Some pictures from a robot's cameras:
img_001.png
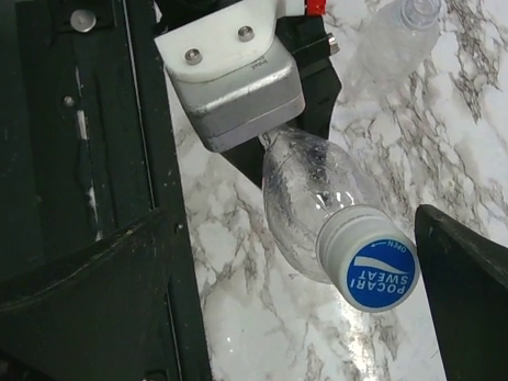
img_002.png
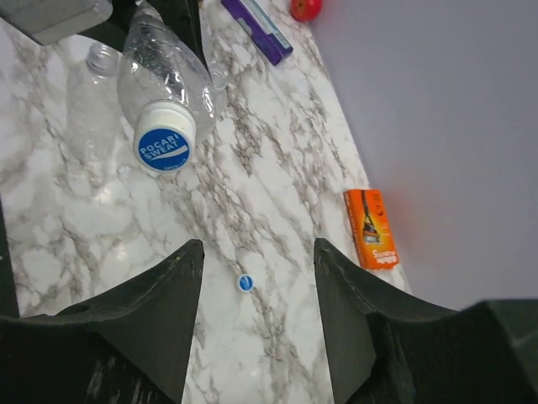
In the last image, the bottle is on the left.
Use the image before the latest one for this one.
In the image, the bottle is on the right.
